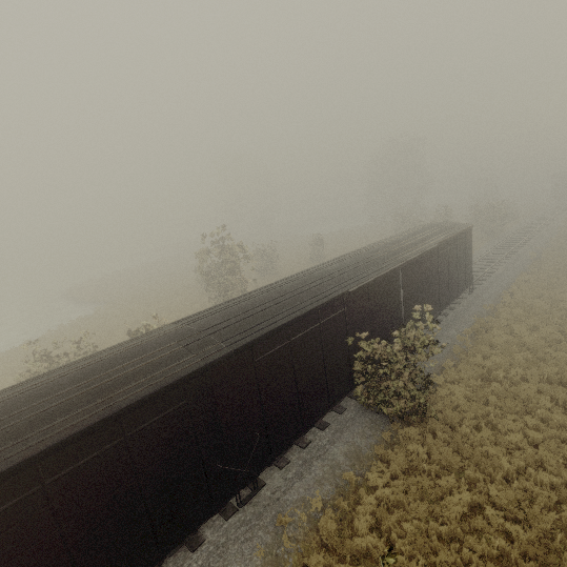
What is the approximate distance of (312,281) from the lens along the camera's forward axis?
1196cm

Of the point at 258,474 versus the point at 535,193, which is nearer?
the point at 258,474

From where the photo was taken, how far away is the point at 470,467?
1017cm

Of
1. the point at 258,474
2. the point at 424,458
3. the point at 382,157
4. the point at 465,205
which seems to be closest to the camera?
the point at 258,474

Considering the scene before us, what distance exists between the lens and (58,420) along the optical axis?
616 centimetres

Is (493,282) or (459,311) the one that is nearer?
(459,311)

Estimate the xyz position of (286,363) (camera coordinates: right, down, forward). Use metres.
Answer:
(0.10, 2.24, 9.55)

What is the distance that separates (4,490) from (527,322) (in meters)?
21.5

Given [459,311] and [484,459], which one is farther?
[459,311]

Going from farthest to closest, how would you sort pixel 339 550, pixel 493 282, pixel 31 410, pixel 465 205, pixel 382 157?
pixel 465 205, pixel 382 157, pixel 493 282, pixel 339 550, pixel 31 410

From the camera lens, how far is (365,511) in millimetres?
9420

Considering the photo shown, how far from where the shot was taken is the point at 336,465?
10675 mm

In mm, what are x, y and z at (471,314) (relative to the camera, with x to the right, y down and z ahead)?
(11008, 1760, 19567)

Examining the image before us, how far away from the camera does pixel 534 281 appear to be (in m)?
23.2

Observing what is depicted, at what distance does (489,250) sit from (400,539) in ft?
96.5

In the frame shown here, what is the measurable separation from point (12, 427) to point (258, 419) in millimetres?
5136

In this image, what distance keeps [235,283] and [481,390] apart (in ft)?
52.3

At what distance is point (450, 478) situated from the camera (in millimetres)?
9663

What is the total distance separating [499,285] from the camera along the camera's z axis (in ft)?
76.3

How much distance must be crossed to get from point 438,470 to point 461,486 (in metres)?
0.76
